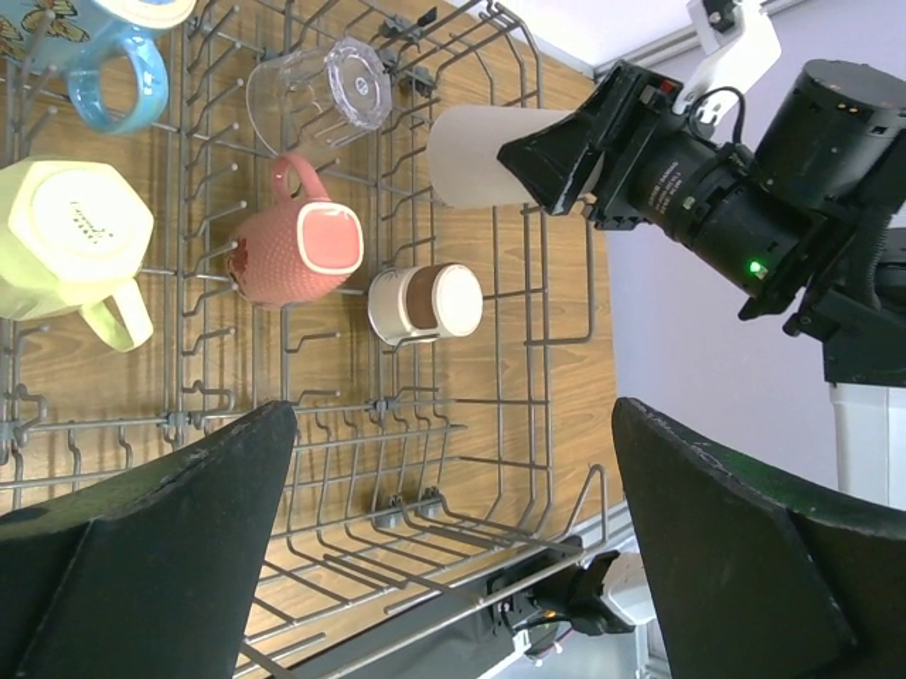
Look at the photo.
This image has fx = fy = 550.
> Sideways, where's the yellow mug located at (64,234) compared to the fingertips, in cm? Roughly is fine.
Left: 18 cm.
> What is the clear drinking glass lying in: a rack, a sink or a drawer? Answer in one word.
Rack
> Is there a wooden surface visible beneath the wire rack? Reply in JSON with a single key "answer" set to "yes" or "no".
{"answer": "yes"}
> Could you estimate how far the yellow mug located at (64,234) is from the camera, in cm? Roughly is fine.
Roughly 26 cm.
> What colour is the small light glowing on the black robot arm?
The small light is green.
